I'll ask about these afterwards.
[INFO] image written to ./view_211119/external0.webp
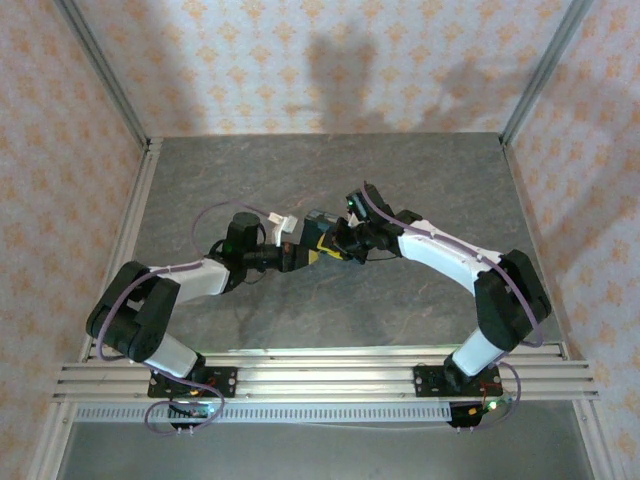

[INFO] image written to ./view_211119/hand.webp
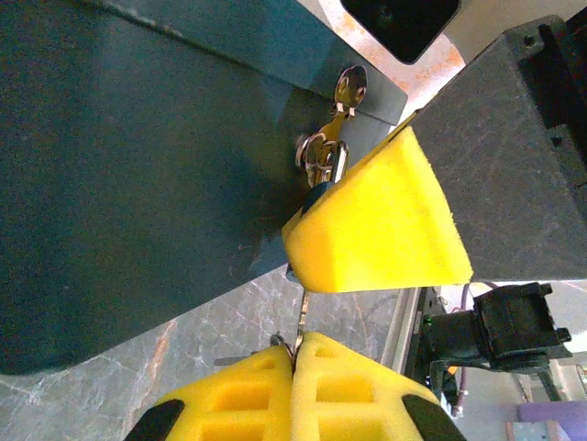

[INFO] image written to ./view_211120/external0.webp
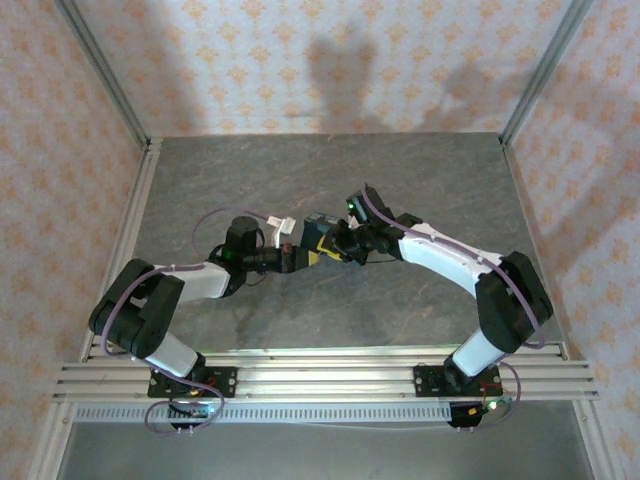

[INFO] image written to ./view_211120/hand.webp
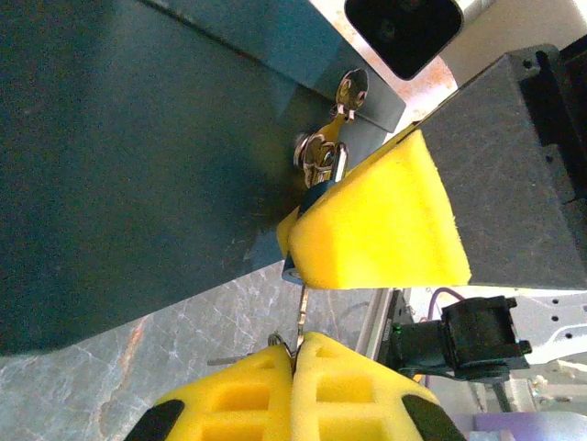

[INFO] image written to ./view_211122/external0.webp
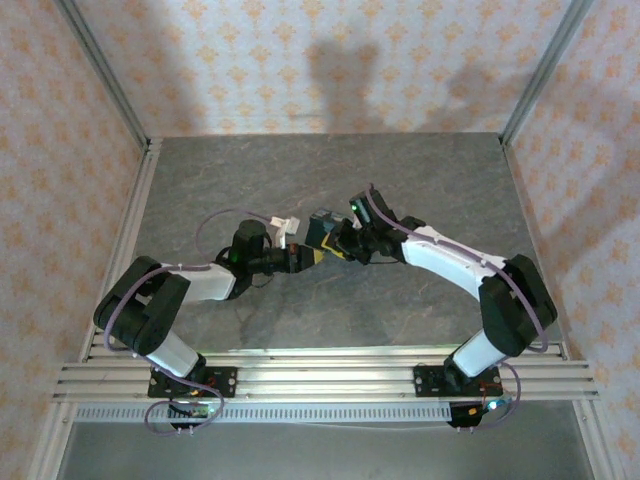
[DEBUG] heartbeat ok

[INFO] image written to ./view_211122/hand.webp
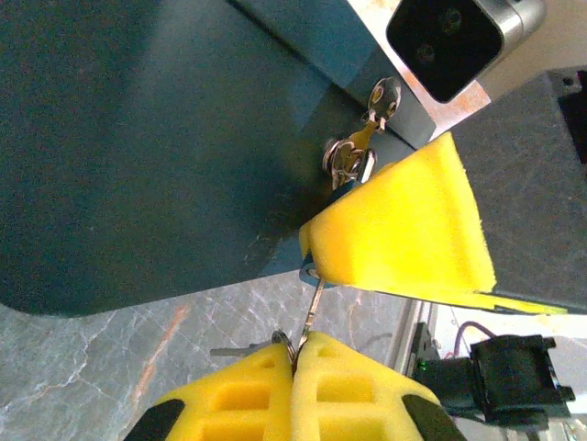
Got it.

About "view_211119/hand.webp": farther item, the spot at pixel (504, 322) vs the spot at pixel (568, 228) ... the spot at pixel (504, 322)
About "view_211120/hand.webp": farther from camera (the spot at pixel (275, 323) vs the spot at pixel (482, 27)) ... the spot at pixel (275, 323)
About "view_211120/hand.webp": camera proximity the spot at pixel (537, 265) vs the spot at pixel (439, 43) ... the spot at pixel (537, 265)
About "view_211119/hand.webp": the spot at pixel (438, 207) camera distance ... 7.6 cm
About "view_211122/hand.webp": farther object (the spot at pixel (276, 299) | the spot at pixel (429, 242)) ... the spot at pixel (276, 299)
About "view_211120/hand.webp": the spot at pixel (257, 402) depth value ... 7.1 cm
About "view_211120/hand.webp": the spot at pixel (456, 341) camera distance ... 40.9 cm
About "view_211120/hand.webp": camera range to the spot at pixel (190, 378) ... 19.6 cm
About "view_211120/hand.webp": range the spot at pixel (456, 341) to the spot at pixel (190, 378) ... 32.9 cm
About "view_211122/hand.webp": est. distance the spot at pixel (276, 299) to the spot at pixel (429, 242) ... 19.6 cm
